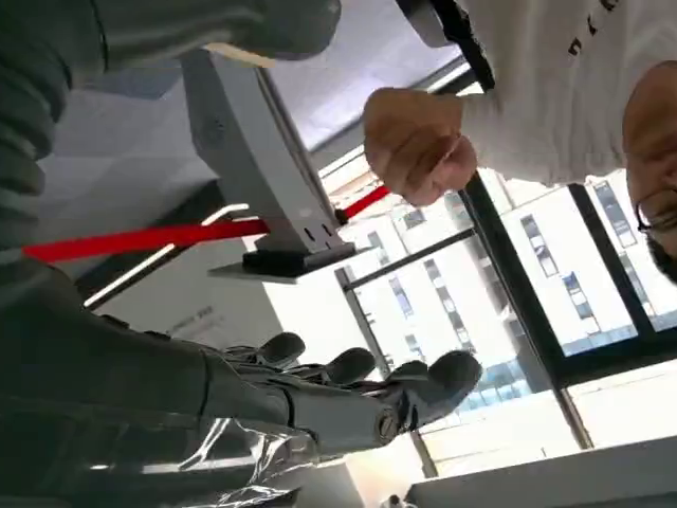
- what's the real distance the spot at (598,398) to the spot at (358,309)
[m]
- about 2.11 m
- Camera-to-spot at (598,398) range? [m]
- about 3.43 m
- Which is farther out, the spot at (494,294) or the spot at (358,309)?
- the spot at (358,309)
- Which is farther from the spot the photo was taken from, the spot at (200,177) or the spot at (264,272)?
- the spot at (200,177)
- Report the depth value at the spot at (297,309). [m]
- about 3.63 m
